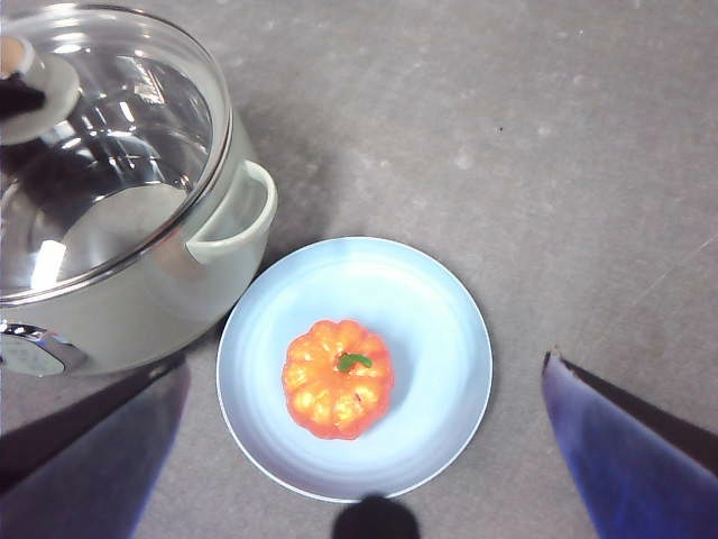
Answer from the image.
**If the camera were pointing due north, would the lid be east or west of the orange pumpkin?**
West

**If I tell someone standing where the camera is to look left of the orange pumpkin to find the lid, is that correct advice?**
Yes

